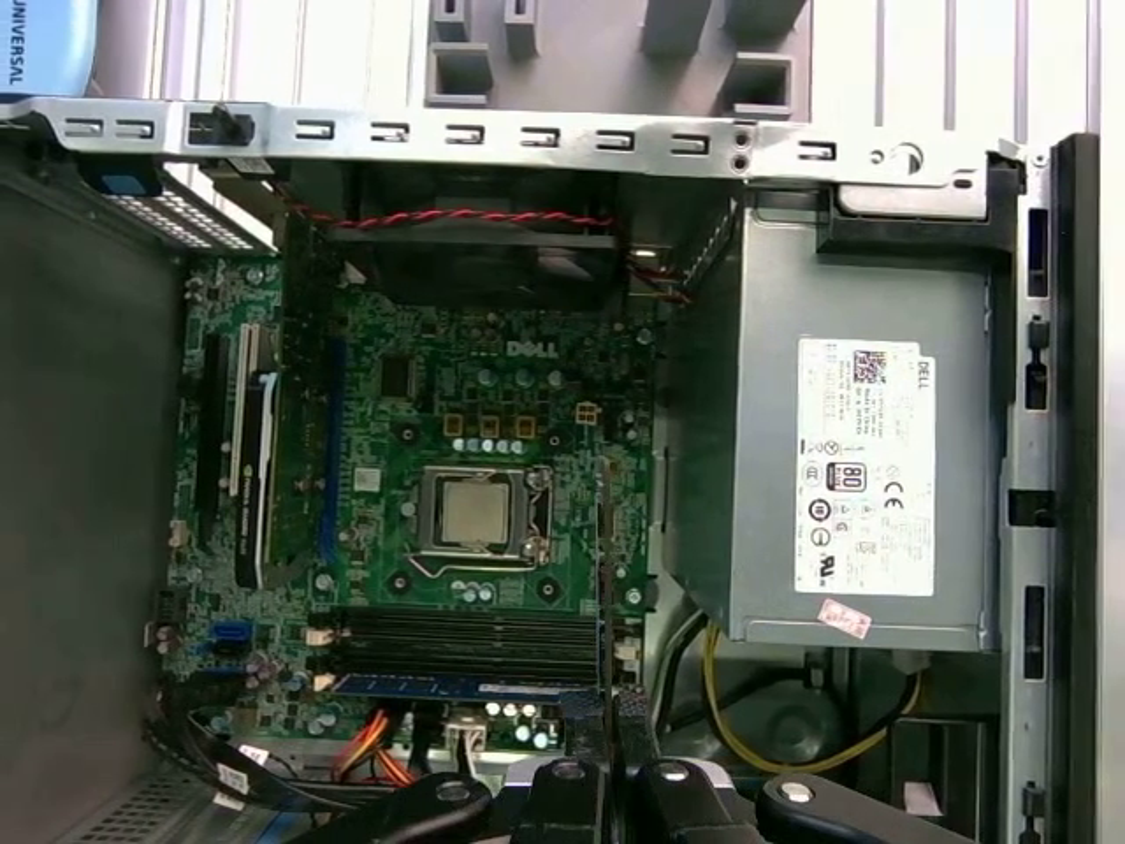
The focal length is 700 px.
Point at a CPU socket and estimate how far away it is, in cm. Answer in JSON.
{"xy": [486, 517], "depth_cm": 34.8}
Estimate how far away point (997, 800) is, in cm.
20.3
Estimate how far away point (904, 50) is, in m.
0.382
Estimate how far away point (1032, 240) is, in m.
0.207
